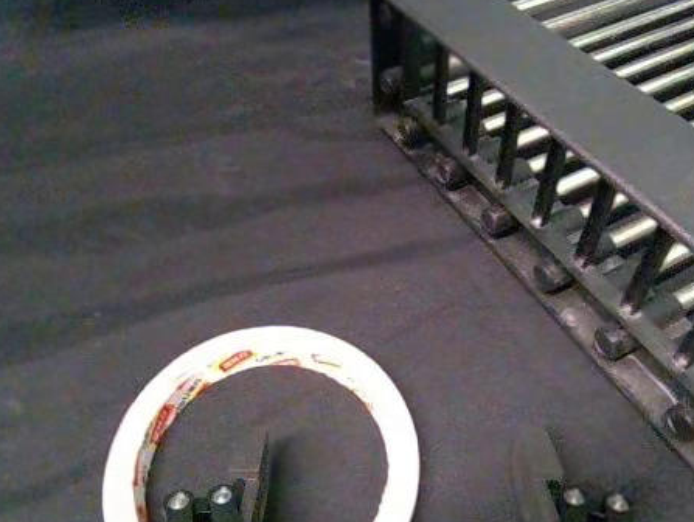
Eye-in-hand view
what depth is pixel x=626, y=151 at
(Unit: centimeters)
Roughly 14.1 cm.
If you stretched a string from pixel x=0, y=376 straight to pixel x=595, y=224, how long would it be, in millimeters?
Roughly 206 mm.
